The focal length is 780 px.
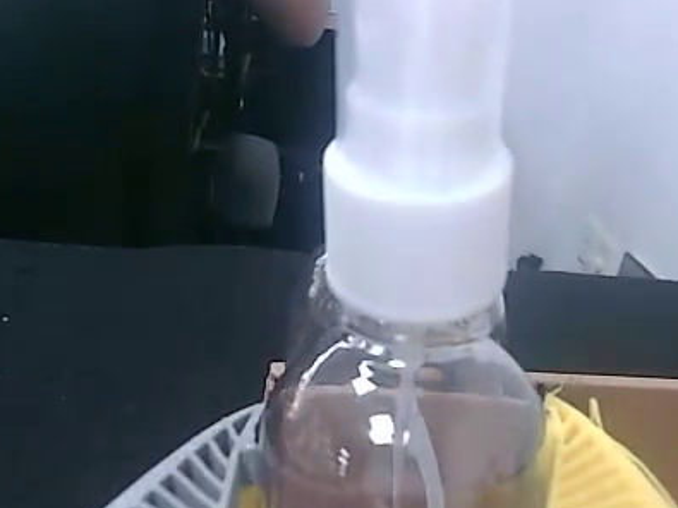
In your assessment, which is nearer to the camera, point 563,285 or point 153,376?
point 153,376

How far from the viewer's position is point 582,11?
1323 mm

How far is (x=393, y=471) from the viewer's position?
0.101 meters

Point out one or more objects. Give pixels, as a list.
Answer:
- capped bottle (402, 369)

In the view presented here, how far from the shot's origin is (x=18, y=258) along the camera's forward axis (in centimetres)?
33.5

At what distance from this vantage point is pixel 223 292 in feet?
1.078

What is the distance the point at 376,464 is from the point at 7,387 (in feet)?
0.634

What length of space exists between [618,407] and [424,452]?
0.123m

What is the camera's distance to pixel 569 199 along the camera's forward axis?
1.417 meters

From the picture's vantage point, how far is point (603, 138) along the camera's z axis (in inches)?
50.94

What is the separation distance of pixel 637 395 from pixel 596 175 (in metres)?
1.199

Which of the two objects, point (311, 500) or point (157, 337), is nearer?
point (311, 500)

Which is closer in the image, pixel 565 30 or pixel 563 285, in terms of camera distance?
pixel 563 285

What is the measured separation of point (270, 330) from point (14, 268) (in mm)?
110

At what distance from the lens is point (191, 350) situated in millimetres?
287

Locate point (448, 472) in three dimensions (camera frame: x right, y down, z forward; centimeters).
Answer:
(1.4, 2.9, 10.1)

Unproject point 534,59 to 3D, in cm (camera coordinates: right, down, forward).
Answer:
(36.1, -35.9, 143.5)

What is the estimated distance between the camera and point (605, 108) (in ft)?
4.218
